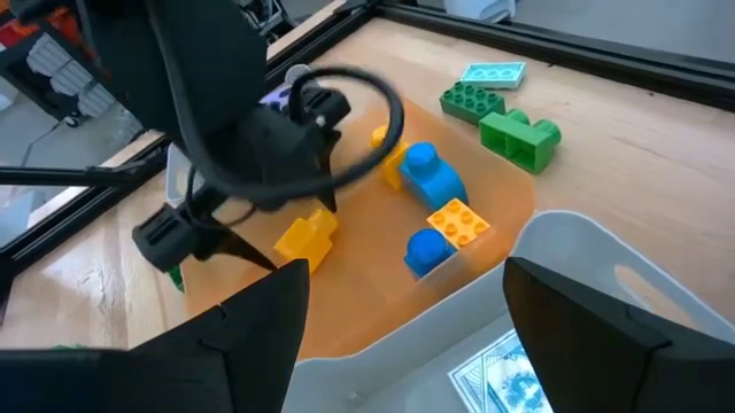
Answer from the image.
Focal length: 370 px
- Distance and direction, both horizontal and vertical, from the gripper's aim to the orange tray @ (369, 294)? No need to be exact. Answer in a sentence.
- The in-plane displacement between the gripper axis and the orange tray @ (369, 294) amounts to 11 mm to the left and 120 mm down.
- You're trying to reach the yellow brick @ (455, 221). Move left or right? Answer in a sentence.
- To bring the tool in line with the yellow brick @ (455, 221), nudge it right.
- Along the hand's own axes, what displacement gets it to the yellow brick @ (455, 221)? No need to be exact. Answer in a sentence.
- In the gripper frame, the offset from the fingertips to the yellow brick @ (455, 221) is 58 mm to the right, 59 mm down and 178 mm forward.
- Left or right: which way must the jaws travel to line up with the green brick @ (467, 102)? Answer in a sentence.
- With the gripper as reference, the green brick @ (467, 102) sits to the right.
